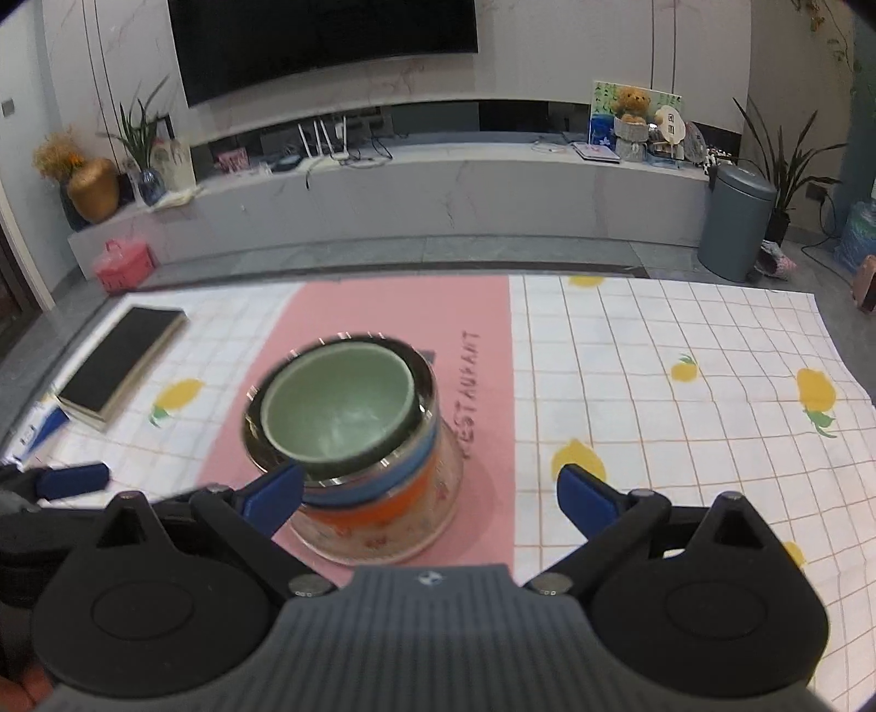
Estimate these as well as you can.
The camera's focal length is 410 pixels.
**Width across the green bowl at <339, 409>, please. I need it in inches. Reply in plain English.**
The estimated width of the green bowl at <339, 409> is 3.9 inches.

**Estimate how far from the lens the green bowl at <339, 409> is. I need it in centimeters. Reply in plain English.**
Measured from the camera, the green bowl at <339, 409> is 28.3 centimeters away.

